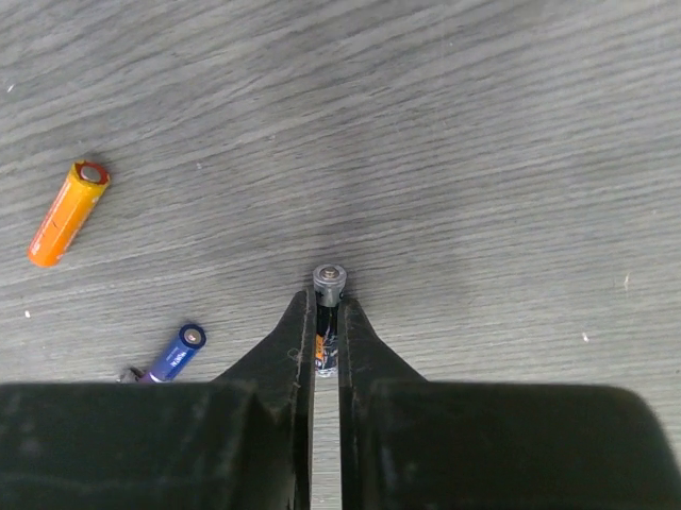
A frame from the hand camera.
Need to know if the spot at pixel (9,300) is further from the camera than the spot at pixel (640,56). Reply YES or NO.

YES

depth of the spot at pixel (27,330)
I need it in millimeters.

~187 mm

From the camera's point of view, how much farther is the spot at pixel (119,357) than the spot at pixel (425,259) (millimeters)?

~50 mm

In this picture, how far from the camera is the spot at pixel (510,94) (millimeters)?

~107 mm

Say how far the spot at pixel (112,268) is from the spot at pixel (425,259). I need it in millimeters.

~107 mm

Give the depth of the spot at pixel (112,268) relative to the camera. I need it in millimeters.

~159 mm

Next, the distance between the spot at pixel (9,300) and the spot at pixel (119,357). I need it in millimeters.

~47 mm

